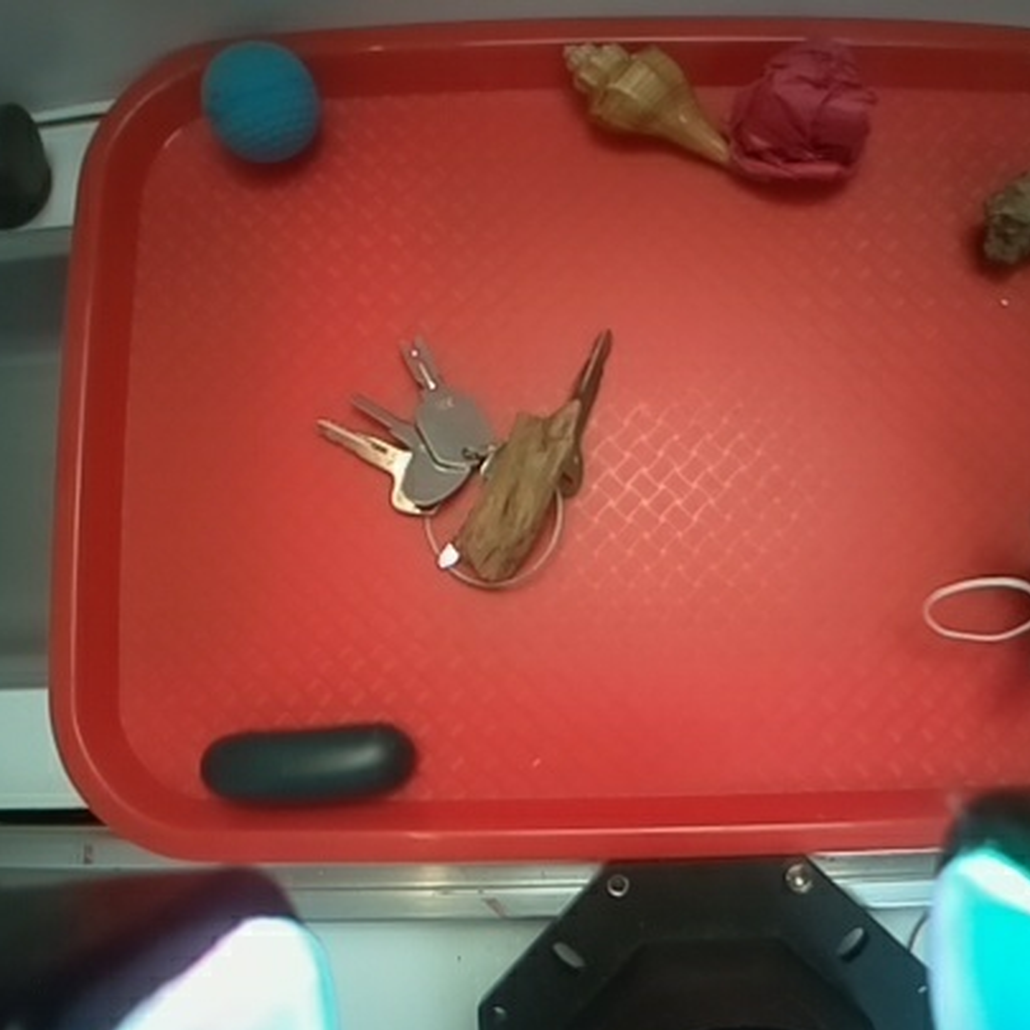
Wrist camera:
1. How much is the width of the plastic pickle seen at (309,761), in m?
Somewhere near 0.025 m.
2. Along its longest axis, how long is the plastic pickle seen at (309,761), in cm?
Roughly 6.9 cm.
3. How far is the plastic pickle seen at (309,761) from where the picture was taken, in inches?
The plastic pickle seen at (309,761) sits about 10.4 in away.
